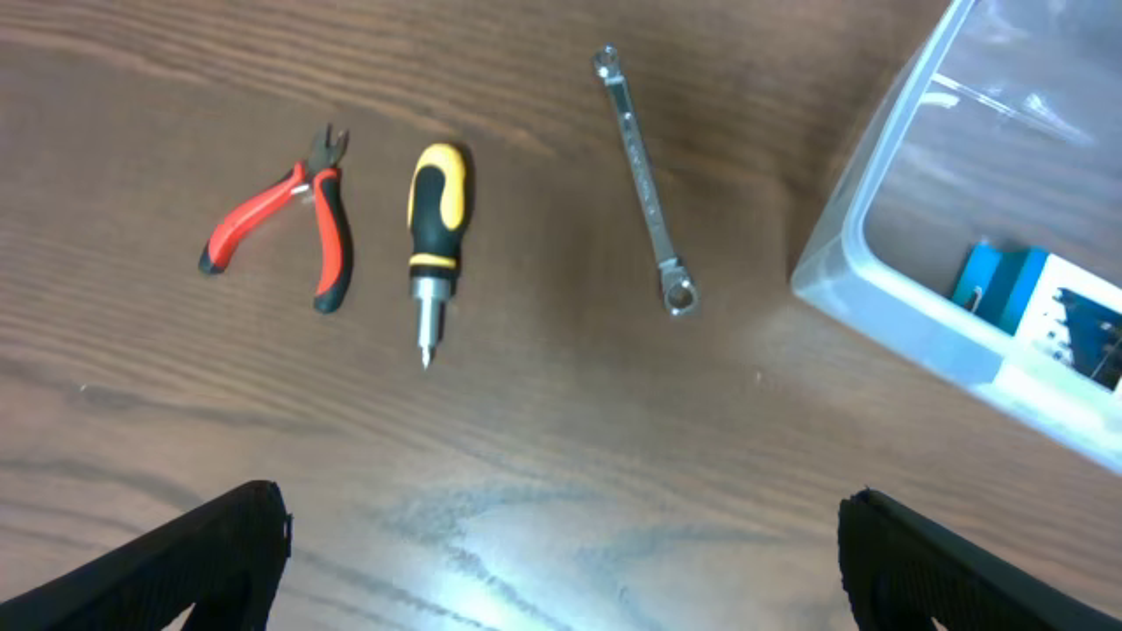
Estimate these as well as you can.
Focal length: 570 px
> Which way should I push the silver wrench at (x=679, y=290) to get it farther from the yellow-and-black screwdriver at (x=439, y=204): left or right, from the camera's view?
right
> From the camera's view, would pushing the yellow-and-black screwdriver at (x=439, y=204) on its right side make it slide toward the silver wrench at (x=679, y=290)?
no
